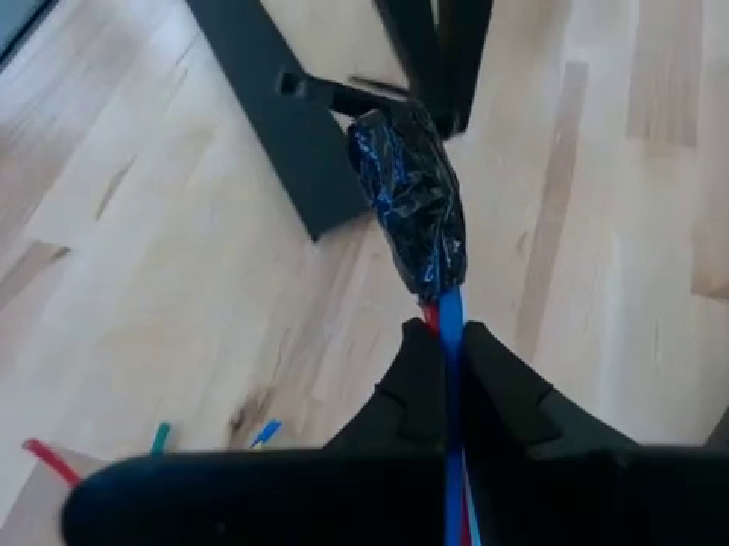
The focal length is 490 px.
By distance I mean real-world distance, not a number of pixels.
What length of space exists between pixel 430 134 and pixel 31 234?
1.027 feet

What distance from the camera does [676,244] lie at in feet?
0.867

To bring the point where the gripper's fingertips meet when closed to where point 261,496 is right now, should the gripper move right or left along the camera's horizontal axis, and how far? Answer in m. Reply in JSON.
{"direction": "left", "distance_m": 0.027}

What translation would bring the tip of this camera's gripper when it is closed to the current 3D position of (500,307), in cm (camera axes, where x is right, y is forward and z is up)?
(5.4, 15.5, 0.0)

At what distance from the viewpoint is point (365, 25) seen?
36.6cm

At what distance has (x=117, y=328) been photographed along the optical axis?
28.5 centimetres

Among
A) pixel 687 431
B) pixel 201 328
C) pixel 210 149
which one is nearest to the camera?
pixel 687 431

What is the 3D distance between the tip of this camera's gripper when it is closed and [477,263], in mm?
175

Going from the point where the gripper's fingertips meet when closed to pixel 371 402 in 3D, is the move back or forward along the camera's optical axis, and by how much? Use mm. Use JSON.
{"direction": "back", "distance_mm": 36}

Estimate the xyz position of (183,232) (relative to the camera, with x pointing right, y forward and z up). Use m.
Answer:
(-0.109, 0.309, 0.025)

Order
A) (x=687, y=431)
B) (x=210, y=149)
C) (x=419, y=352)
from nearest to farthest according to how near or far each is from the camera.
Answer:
1. (x=419, y=352)
2. (x=687, y=431)
3. (x=210, y=149)

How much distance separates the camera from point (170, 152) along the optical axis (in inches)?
13.28

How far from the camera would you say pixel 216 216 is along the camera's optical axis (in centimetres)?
31.1

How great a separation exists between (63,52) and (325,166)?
0.243m

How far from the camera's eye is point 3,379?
0.278 metres

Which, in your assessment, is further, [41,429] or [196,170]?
[196,170]

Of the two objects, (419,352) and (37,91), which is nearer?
(419,352)

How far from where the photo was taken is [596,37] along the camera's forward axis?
33.4 cm

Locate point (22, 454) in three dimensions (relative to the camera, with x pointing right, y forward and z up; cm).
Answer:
(-16.9, 25.8, -9.0)

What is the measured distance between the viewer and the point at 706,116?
29.7cm

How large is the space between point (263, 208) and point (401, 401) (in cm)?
25.4

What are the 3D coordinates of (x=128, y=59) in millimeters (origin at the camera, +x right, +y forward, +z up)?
(-175, 381, 159)

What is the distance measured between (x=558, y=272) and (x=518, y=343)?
48mm

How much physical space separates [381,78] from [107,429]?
0.889 feet

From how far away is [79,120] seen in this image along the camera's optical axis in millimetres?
360

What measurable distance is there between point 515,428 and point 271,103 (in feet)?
1.046

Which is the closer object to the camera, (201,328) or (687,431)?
(687,431)
